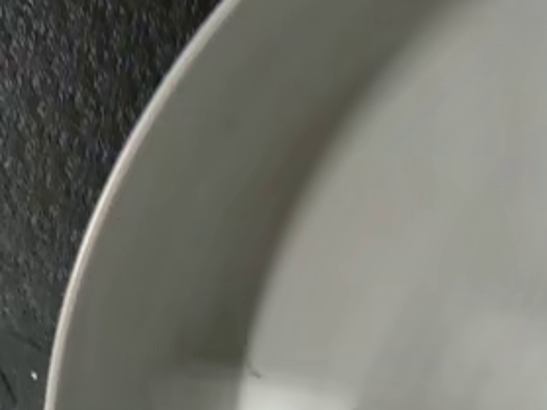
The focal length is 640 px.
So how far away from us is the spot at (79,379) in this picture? 8.5 cm
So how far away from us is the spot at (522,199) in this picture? 9.1 cm
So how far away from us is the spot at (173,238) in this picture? 8.7 cm
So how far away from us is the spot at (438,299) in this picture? 9.4 cm
